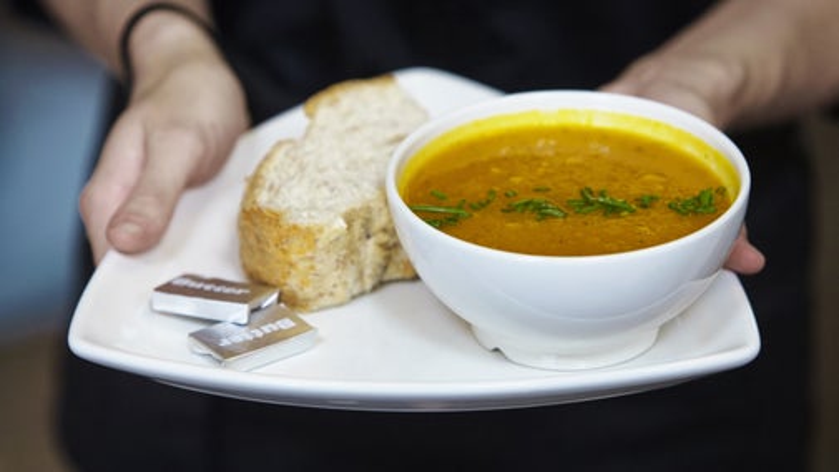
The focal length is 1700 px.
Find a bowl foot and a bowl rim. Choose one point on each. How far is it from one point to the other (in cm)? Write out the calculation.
Bowl foot: at (570, 351), depth ~ 61.4 cm
Bowl rim: at (569, 103), depth ~ 67.8 cm
Difference across the image ~ 9.4 cm
Depth difference = 67.8 - 61.4 = 6.4 cm
Total distance = sqrt(difference across the image**2 + depth difference**2) = sqrt(9.4**2 + 6.4**2) = 11.4 cm
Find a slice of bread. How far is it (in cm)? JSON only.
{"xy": [329, 198], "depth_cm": 68.7}
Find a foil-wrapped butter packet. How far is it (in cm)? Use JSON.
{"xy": [255, 339], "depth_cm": 62.4}
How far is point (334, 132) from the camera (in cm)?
73.7
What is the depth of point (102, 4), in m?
0.848
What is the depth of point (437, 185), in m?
0.645
